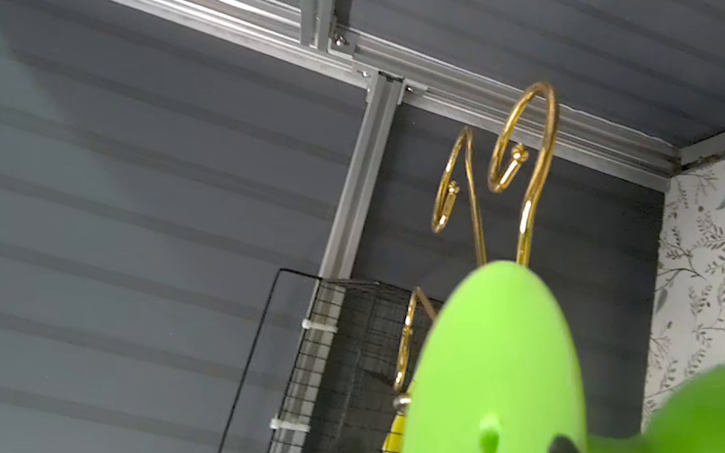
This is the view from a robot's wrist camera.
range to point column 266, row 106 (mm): 641
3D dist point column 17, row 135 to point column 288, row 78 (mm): 267
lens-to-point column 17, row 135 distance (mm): 613
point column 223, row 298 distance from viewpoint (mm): 615
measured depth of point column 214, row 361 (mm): 608
